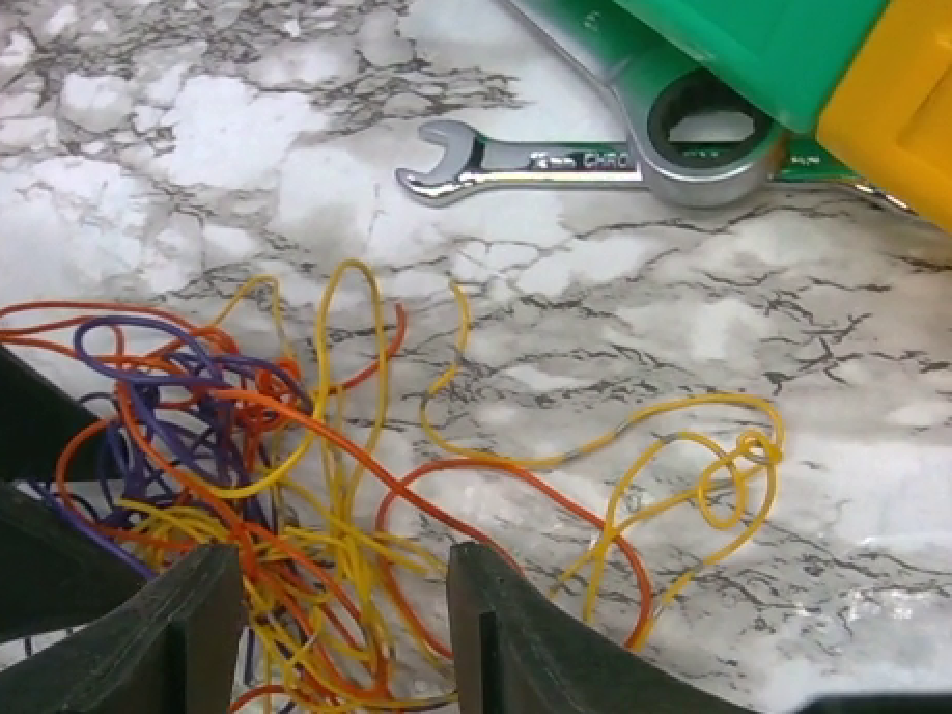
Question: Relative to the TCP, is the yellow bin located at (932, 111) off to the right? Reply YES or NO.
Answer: YES

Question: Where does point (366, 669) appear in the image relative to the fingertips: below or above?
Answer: Below

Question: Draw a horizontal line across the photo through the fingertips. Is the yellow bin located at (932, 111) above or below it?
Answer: Above

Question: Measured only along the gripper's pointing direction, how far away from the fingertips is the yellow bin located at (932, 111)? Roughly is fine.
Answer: Around 60mm

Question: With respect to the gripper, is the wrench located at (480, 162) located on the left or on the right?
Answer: Right

